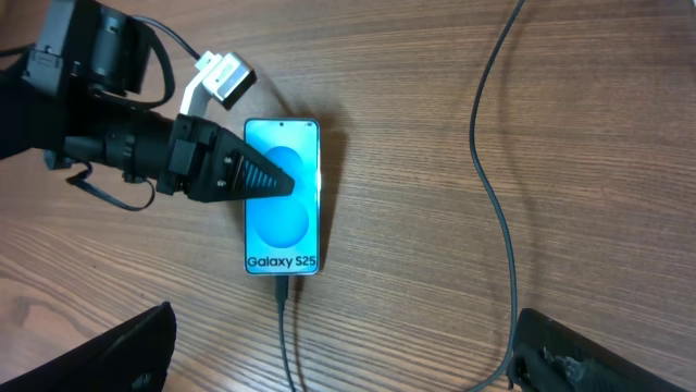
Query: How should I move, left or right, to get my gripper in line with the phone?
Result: left
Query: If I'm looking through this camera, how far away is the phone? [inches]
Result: 12.6 inches
